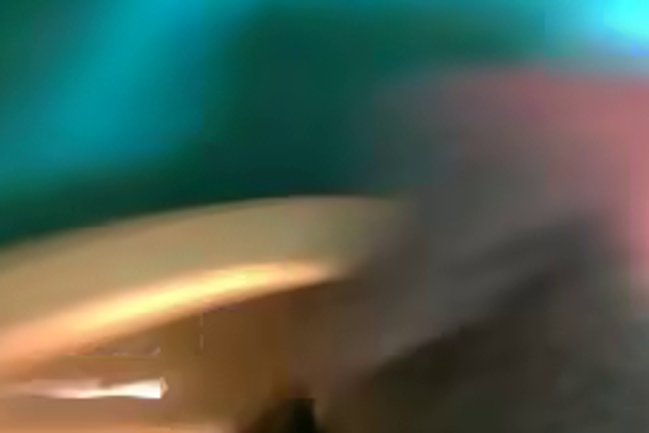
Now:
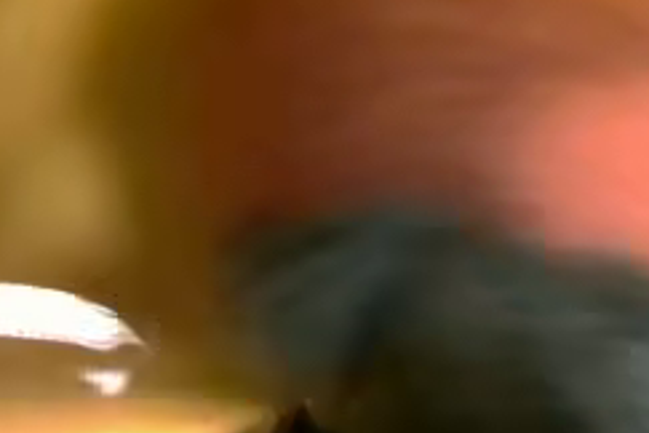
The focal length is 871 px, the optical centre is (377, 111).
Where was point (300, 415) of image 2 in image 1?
on the gripper
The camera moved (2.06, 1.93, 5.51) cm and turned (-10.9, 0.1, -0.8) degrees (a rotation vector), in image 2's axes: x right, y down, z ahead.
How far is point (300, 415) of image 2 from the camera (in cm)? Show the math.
In image 1: it moves with the camera, so can't triangulate
Depth by eye ≈ 8.4 cm
